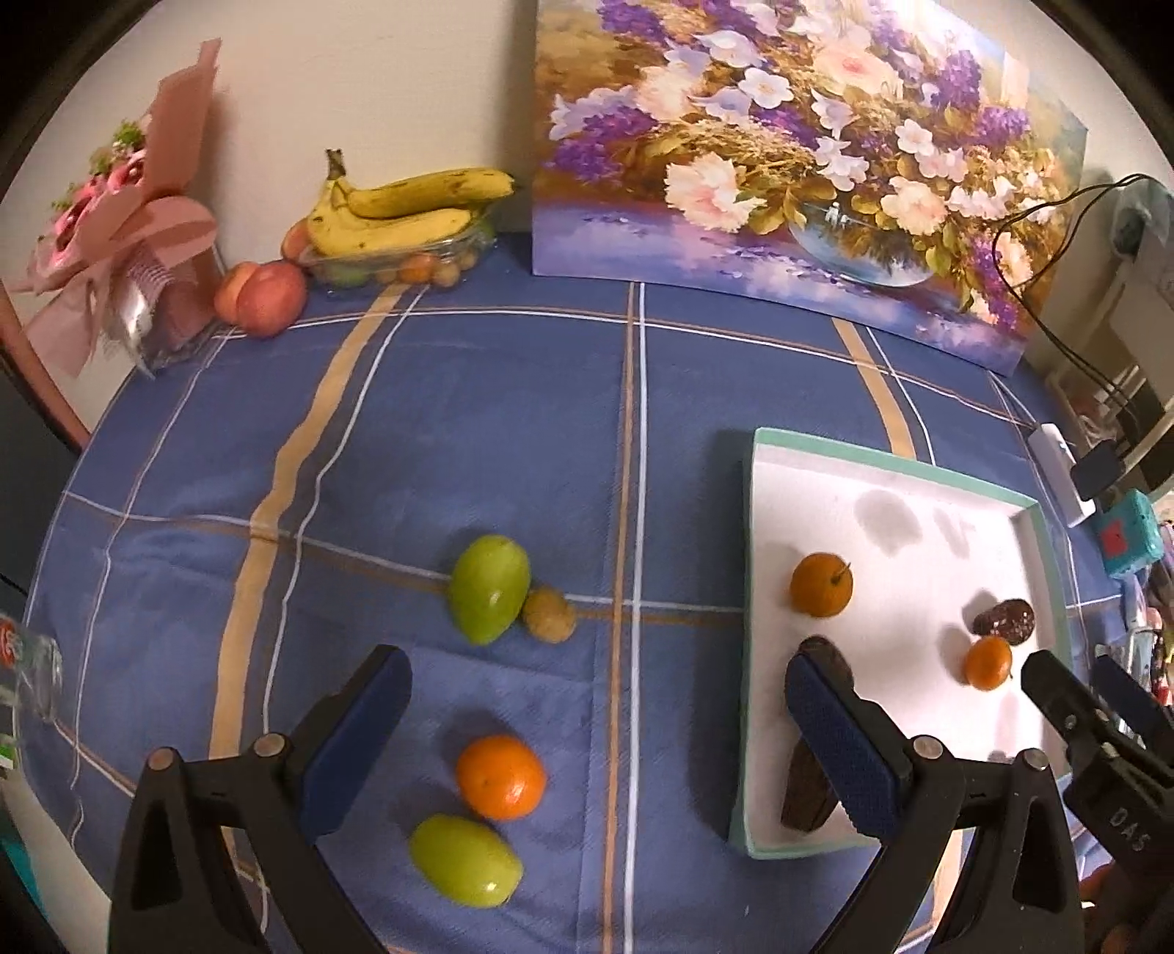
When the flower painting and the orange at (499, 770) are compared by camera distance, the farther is the flower painting.
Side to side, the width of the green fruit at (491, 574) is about 35 millimeters.
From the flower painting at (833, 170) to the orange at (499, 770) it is 472 millimeters.
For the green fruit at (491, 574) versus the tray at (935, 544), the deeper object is the tray.
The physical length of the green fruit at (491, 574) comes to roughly 50 millimeters.
